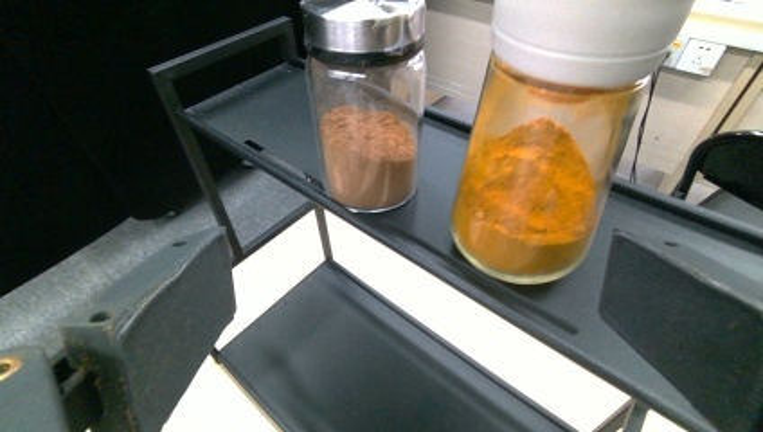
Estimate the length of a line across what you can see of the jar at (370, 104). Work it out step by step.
Physical size ~ 5.5 cm
Opposite edges: (313, 107), (423, 103)
Size in pixels = sqrt((423 - 313)**2 + (107 - 103)**2) = 110 px
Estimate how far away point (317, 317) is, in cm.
49.1
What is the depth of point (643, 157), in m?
1.34
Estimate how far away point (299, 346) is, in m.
0.46
